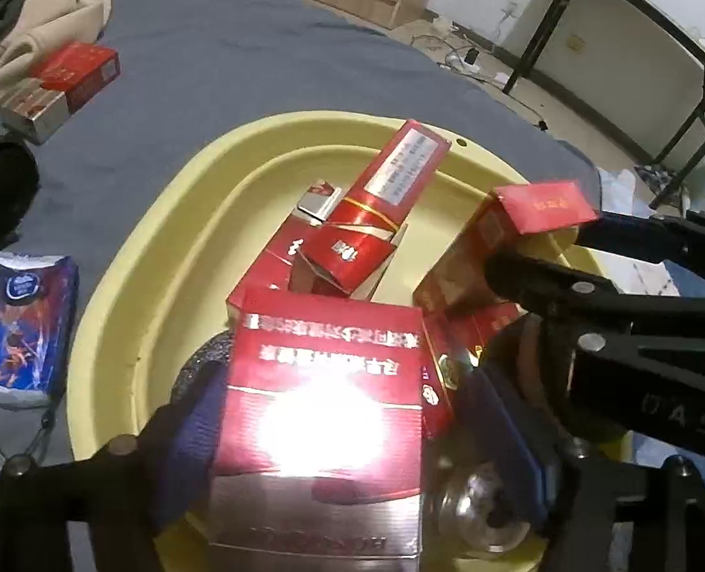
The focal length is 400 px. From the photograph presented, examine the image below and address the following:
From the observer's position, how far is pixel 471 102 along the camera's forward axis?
0.316 meters

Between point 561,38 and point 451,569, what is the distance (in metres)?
1.922

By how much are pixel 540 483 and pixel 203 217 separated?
0.156m

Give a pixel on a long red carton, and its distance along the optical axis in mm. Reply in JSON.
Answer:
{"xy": [385, 201], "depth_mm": 142}

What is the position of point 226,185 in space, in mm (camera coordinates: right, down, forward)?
(-58, -46, 172)

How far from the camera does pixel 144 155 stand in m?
0.198

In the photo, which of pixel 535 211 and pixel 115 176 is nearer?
pixel 535 211

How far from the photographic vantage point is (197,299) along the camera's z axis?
0.526 ft

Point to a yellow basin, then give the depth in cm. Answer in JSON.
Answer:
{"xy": [147, 253], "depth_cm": 13.8}

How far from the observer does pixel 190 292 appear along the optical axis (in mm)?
156

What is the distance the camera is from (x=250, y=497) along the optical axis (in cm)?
9.0

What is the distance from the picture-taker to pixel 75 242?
0.162 metres

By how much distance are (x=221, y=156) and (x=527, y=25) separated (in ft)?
6.037

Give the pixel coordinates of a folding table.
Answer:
[649, 11]

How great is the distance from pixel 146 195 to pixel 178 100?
0.280 ft

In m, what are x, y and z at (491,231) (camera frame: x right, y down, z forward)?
(0.051, -0.020, 0.139)

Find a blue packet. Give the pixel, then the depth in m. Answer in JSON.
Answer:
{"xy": [18, 329], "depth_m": 0.125}

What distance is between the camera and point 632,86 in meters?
1.289

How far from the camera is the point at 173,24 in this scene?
27.3cm

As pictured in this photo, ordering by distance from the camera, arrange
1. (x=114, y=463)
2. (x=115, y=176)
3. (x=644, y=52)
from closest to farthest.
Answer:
(x=114, y=463) → (x=115, y=176) → (x=644, y=52)

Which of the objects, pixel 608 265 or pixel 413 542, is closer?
pixel 413 542
